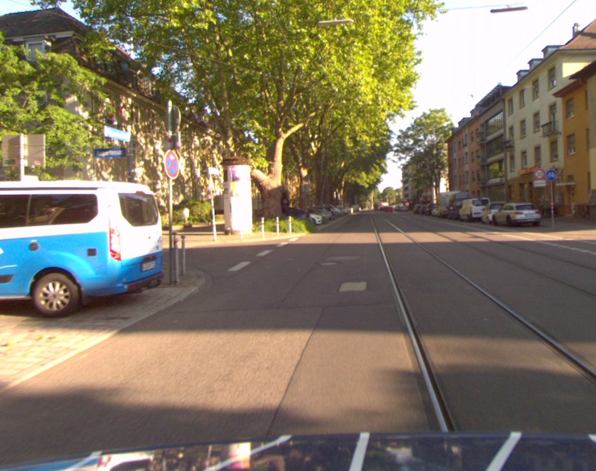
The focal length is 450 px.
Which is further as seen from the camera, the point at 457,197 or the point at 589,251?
the point at 457,197

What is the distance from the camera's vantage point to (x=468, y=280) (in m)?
9.10

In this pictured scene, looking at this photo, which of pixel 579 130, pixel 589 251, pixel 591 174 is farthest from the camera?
pixel 579 130

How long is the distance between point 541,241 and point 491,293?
1111 cm

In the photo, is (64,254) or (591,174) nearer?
(64,254)

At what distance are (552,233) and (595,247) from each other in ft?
24.1

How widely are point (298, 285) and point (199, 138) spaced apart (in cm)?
4075

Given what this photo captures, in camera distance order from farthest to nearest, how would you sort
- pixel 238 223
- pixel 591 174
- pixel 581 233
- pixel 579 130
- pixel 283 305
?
pixel 579 130, pixel 591 174, pixel 238 223, pixel 581 233, pixel 283 305

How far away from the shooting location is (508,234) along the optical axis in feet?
69.9

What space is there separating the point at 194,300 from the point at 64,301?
2.45 m

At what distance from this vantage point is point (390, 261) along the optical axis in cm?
1289

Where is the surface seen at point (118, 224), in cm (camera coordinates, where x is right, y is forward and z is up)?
(-269, 742, 19)

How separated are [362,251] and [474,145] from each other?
173 ft

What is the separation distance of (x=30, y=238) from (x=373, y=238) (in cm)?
1618

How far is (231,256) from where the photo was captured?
1553 centimetres

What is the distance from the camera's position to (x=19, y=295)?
7.36m

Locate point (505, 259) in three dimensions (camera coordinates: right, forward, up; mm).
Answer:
(5889, 11885, -699)

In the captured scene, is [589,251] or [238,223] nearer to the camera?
[589,251]

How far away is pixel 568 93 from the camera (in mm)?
31114

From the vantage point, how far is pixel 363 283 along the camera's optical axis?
31.3 ft

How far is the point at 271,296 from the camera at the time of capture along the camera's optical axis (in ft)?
29.1

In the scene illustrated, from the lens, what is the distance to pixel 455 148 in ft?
244

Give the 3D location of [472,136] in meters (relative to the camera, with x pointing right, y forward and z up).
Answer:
(26.19, 62.59, 14.66)
